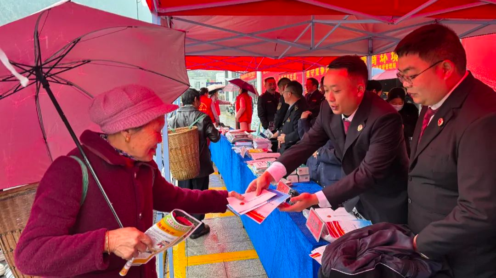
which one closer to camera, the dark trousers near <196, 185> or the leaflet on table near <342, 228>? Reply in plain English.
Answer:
Looking at the dark trousers near <196, 185> and the leaflet on table near <342, 228>, what sits nearer the lens is the leaflet on table.
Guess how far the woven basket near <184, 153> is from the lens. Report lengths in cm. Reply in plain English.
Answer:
Looking through the camera, the woven basket near <184, 153> is about 362 cm away.
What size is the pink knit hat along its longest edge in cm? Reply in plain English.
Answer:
At its longest, the pink knit hat measures roughly 31 cm.
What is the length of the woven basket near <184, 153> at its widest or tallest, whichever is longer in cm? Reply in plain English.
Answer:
The actual length of the woven basket near <184, 153> is close to 45 cm.
